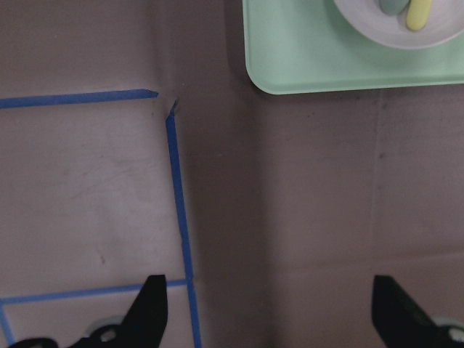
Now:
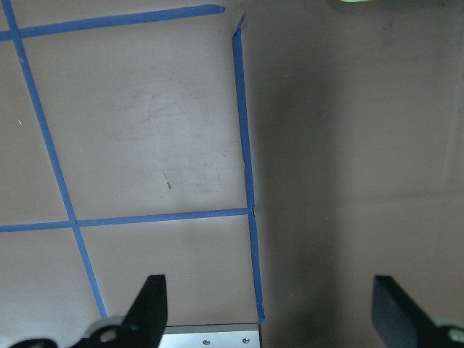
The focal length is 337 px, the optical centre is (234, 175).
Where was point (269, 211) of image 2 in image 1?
[207, 281]
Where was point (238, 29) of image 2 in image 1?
[171, 112]
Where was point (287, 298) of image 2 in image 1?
out of view
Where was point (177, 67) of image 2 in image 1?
[110, 146]
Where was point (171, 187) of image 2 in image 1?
[104, 262]
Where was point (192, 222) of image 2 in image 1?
[127, 295]
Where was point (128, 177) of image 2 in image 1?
[58, 253]
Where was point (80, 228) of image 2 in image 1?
[4, 306]
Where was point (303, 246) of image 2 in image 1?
[242, 313]
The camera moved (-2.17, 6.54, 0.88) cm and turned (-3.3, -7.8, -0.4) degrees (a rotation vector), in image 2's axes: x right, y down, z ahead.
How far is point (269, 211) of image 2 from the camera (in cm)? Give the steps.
Same point in image 1: (207, 281)
Lens distortion: small
Corrected for the turn = (207, 281) rotated by (3.3, 7.8, 0.4) degrees = (252, 260)
Parallax in y = 260 - 211 = 49 px
Pixels from centre = 260 - 175 = 85 px
Depth = (focal length · move down - pixels from centre · move ahead) / parallax = (337 · 6.54 - 85 · 0.88) / 49 = (2203.98 - 74.8) / 49 = 2129.18 / 49 = 43.5 cm
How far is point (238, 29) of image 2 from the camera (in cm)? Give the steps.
Same point in image 1: (171, 112)
Lens distortion: small
Corrected for the turn = (171, 112) rotated by (3.3, 7.8, 0.4) degrees = (218, 93)
Parallax in y = 93 - 29 = 64 px
Pixels from centre = 93 - 175 = -82 px
Depth = (focal length · move down - pixels from centre · move ahead) / parallax = (337 · 6.54 - (-82) · 0.88) / 64 = (2203.98 - (-72.16)) / 64 = 2276.14 / 64 = 35.6 cm
